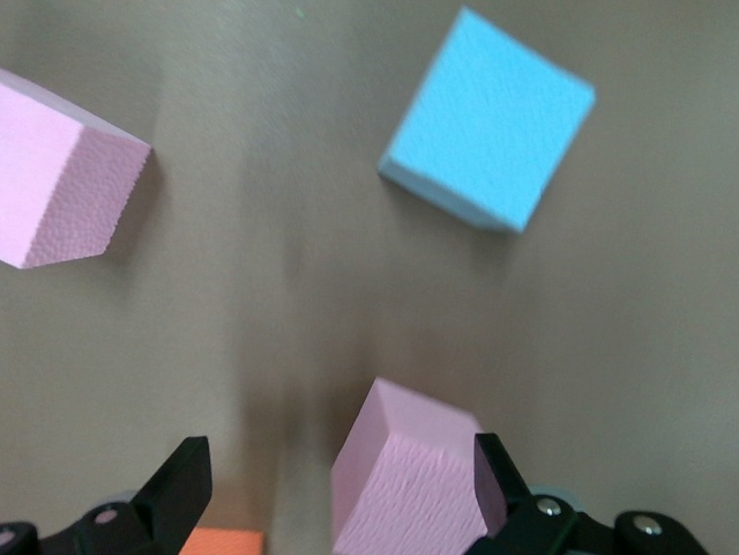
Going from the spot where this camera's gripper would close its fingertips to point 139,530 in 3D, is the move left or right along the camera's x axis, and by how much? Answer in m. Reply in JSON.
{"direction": "left", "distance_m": 0.041}

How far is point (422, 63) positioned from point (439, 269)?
0.340 feet

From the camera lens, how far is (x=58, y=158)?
0.529 feet

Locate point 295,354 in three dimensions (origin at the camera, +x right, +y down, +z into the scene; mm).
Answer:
(-41, 40, 239)

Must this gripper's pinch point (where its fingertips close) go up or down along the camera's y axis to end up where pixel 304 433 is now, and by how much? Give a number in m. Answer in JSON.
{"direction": "down", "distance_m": 0.025}

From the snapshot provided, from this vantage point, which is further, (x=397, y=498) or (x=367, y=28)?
(x=367, y=28)

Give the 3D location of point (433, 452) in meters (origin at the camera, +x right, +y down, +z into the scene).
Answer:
(0.025, 0.072, 0.185)

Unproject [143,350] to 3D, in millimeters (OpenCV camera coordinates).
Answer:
(-120, 37, 233)

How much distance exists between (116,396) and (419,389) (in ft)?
0.535

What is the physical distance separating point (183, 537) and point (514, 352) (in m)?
0.183

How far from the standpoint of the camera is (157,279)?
0.227m

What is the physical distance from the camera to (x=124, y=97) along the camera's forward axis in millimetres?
212

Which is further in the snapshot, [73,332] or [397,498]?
[73,332]

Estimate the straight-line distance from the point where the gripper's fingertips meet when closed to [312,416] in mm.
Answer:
86

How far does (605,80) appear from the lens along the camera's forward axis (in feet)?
0.741

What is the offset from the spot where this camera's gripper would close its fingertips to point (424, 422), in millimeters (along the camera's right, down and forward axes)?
(35, 8, 46)

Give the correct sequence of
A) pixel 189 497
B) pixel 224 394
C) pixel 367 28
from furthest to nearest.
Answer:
pixel 224 394, pixel 367 28, pixel 189 497

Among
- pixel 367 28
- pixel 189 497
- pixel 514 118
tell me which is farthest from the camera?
pixel 367 28

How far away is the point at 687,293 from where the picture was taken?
0.248 meters

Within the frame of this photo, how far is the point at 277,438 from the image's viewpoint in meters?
0.246

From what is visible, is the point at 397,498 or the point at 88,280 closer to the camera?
the point at 397,498

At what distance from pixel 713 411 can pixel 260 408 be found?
26.4 centimetres

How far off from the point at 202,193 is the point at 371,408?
0.450 feet

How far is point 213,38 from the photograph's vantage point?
210 mm

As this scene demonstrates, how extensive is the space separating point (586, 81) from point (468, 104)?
0.101 meters

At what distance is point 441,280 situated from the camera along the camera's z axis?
0.780 ft

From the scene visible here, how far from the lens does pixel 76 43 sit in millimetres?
207
